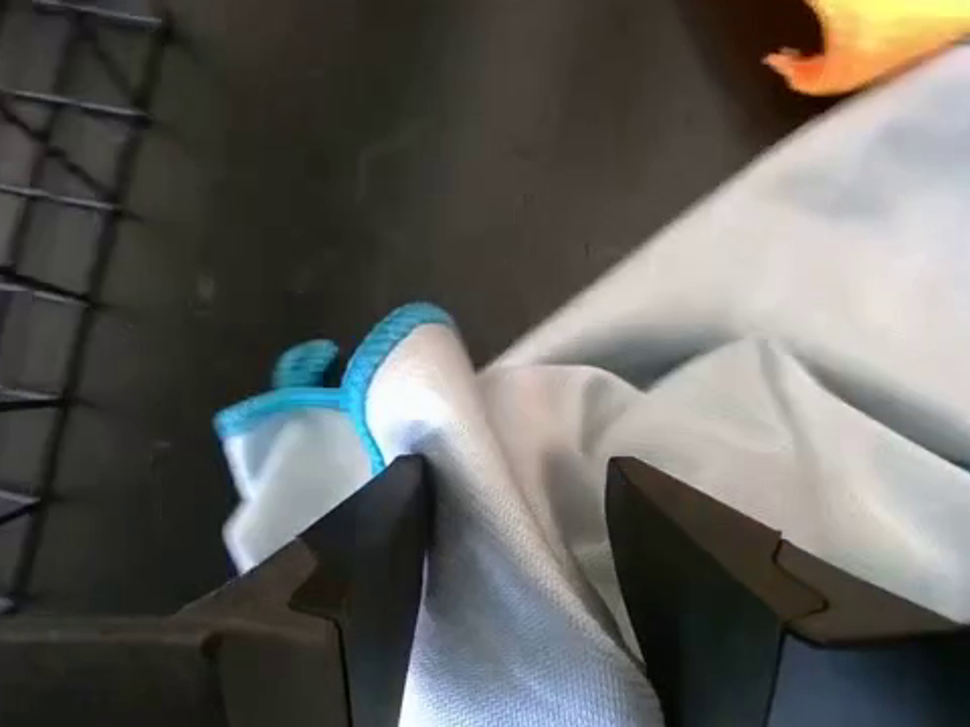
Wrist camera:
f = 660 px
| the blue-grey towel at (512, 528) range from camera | 10.5 cm |
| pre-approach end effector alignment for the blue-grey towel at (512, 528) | left 0.1 cm, down 0.5 cm |
